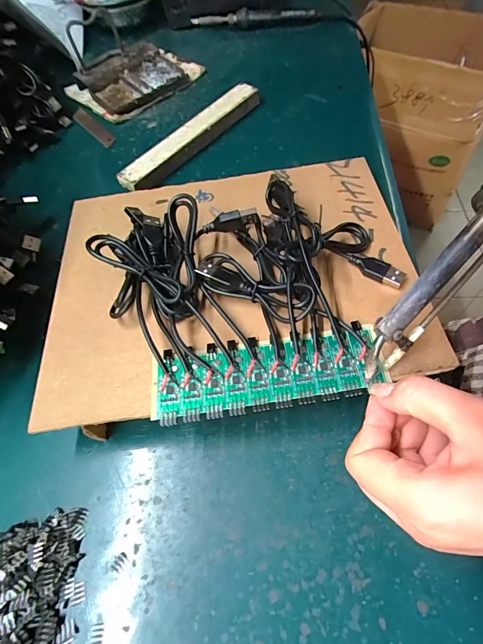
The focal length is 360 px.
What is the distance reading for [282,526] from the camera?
0.20 m

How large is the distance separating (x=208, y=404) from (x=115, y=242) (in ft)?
0.43

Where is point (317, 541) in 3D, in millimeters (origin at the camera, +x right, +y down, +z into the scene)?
(44, 125, 195)

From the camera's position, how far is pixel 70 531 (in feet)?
0.71

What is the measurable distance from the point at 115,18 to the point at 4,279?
0.48m

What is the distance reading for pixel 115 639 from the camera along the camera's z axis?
0.19 meters

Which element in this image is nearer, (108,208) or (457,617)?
(457,617)

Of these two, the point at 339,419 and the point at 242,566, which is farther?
the point at 339,419

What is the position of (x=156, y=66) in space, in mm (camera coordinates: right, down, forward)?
(-111, -342, 504)

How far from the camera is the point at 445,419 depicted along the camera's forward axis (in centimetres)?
15.7

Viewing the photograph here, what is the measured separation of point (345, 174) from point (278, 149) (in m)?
0.12

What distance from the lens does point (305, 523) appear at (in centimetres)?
20.1

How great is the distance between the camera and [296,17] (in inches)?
21.20

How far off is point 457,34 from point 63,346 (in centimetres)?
147.9

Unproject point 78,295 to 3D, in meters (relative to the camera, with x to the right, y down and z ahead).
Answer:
(-0.117, -0.018, 0.273)

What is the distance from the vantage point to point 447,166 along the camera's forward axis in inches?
42.13

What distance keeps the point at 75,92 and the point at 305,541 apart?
587 millimetres

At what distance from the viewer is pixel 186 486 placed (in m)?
0.22

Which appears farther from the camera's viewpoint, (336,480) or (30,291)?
(30,291)

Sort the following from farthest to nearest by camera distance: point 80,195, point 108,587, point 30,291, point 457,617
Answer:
point 80,195 → point 30,291 → point 108,587 → point 457,617

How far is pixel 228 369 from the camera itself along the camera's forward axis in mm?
220

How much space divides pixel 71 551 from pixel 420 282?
0.25 meters

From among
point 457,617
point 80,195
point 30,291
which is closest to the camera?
point 457,617
